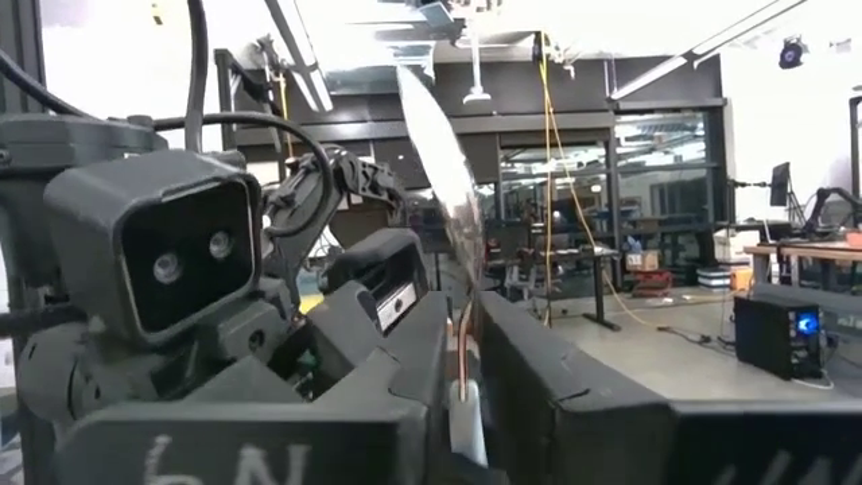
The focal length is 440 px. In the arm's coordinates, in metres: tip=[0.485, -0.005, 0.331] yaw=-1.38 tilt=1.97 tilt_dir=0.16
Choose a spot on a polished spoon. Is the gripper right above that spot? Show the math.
Polished spoon: pixel (438, 148)
Going straight down, the gripper lands at: (478, 450)
Error right in the picture ≈ -0.007 m
Error up in the picture ≈ -0.013 m (measured in the arm's xy plane; from this camera angle, the point appears above the landing spot)
Picture right, in the arm's axes = (cos(yaw), sin(yaw)) = (cos(-1.38), sin(-1.38)) = (0.190, -0.982)
Picture up, in the arm's axes = (-sin(yaw), cos(yaw)) = (0.982, 0.190)
Move = error right * picture right + error up * picture up = -0.007 * (0.190, -0.982) + (-0.013) * (0.982, 0.190) = (-0.014, 0.004) m
New position = tip + move = (0.485, -0.005) + (-0.014, 0.004) = (0.471, -0.001) m
Length of the move = sqrt((-0.014)^2 + 0.004^2) = 0.015 m
Lined up (within 0.02 m)? 0.015 < 0.02, so yes
